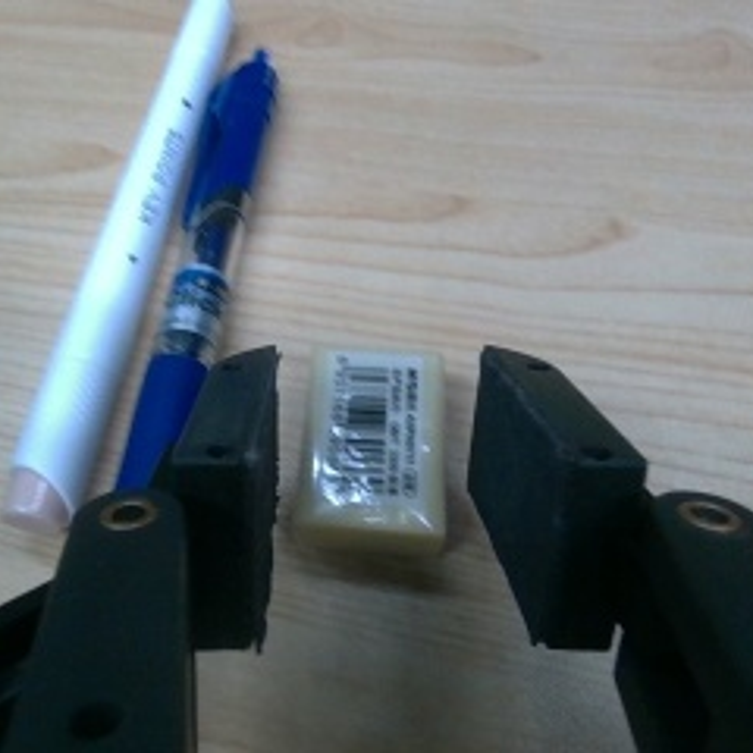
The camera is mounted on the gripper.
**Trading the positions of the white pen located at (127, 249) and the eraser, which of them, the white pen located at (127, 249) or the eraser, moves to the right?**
the white pen

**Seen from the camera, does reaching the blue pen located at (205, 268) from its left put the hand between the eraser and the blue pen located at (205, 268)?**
no

